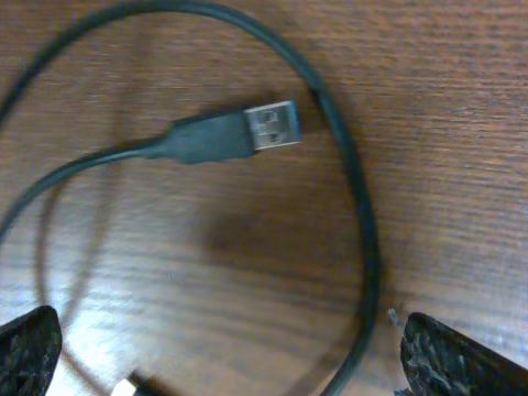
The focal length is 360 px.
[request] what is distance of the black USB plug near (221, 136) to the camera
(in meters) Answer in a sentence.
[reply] The distance from the camera to the black USB plug near (221, 136) is 0.107 meters.
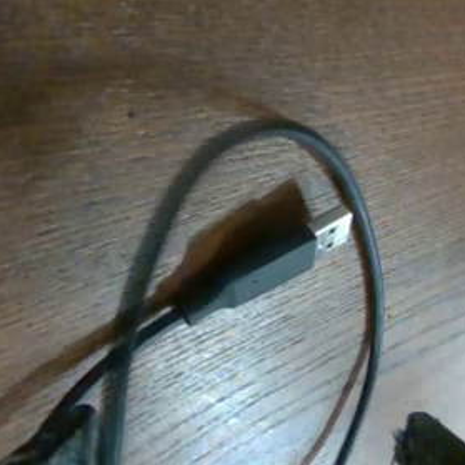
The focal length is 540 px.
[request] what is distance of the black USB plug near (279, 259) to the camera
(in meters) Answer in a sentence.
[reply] The distance from the camera to the black USB plug near (279, 259) is 0.136 meters.
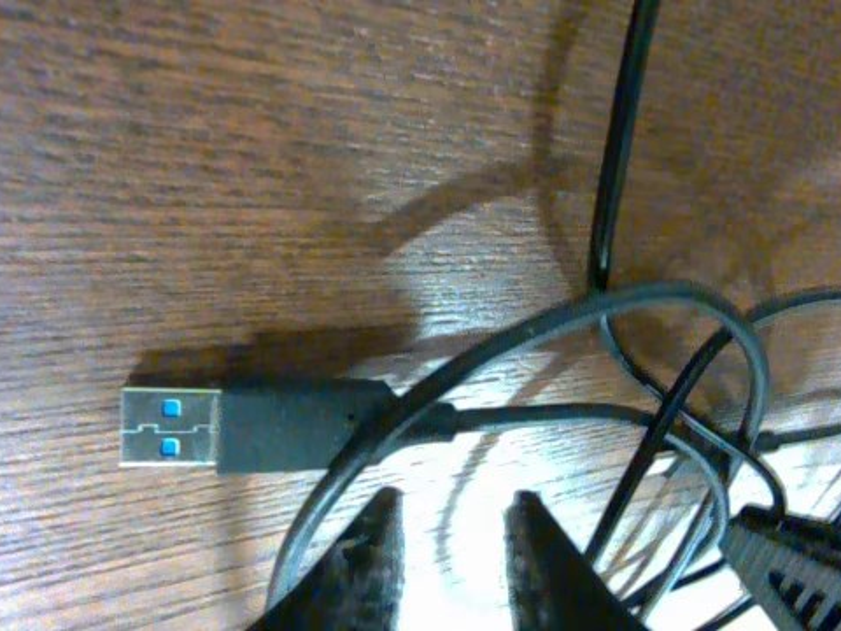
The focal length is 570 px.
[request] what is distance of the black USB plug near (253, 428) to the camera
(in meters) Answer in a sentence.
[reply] The distance from the camera to the black USB plug near (253, 428) is 0.088 meters.
